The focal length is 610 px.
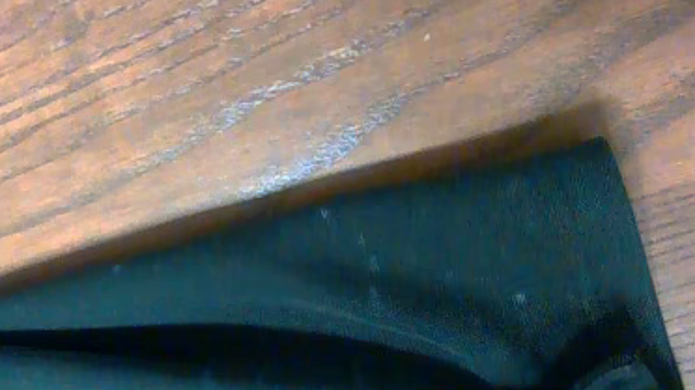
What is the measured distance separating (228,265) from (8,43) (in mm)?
102

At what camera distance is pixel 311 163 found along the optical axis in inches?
7.36

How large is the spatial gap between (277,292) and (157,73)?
78 mm

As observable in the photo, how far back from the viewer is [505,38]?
17.1cm

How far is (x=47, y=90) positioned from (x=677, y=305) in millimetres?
205

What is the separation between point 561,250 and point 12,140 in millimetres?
181

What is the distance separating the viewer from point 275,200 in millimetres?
192

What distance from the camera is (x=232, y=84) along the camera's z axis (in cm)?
18.5

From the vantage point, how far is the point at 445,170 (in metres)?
0.182

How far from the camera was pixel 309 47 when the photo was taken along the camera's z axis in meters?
0.179

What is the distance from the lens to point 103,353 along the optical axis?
209 mm

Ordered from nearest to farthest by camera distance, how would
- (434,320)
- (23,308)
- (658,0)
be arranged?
(658,0)
(434,320)
(23,308)

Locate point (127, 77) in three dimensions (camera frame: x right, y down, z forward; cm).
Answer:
(-6.9, -3.7, 18.9)

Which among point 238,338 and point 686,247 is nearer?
point 686,247

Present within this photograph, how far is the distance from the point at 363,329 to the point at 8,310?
0.431 feet

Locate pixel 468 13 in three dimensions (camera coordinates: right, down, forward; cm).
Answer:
(3.2, -4.9, 17.1)

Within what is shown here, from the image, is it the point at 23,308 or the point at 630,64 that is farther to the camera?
the point at 23,308

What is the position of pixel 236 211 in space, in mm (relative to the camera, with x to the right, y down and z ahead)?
(-36, 6, 195)

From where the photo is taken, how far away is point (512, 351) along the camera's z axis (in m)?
0.187

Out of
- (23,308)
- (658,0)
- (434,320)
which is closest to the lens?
(658,0)

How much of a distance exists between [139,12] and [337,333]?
117 millimetres

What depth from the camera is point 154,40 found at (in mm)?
185

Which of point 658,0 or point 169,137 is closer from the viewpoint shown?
point 658,0
